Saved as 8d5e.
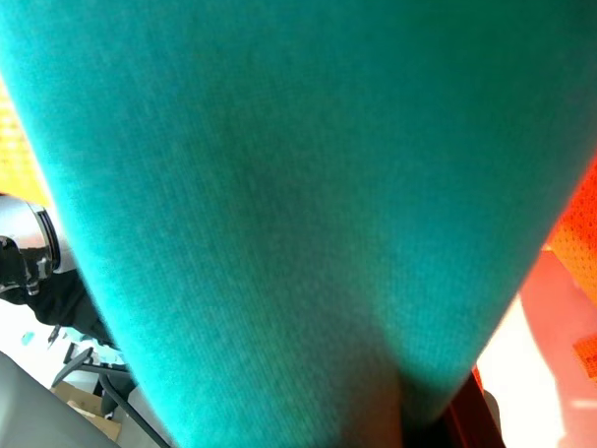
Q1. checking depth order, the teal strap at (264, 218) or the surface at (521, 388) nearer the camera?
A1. the teal strap at (264, 218)

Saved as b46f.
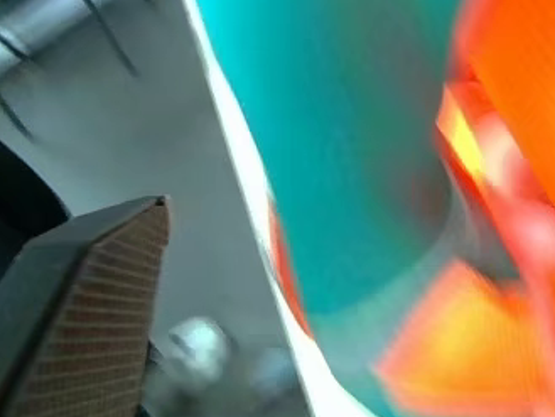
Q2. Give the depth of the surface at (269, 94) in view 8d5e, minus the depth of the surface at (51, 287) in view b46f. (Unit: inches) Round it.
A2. -1 inch

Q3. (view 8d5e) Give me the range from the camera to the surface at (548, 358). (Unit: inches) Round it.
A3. approx. 8 inches

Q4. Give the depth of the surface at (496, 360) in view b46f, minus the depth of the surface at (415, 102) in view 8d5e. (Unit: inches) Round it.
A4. 3 inches

